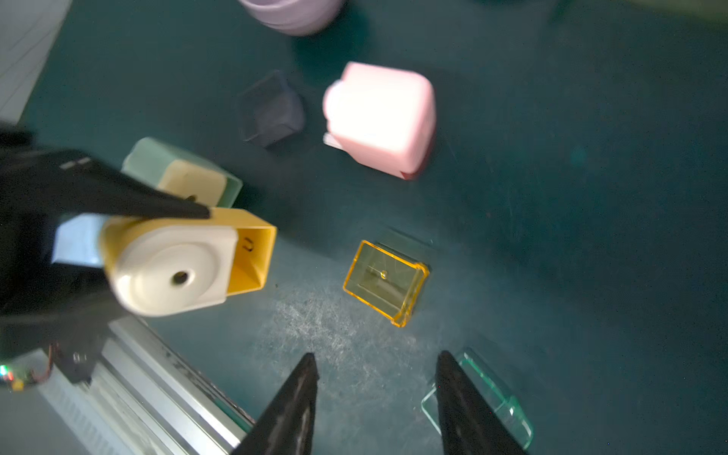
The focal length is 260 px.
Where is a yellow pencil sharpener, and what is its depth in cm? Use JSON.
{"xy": [385, 278], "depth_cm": 23.9}
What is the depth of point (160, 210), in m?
0.146
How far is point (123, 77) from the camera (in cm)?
37.2
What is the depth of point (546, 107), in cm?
22.4
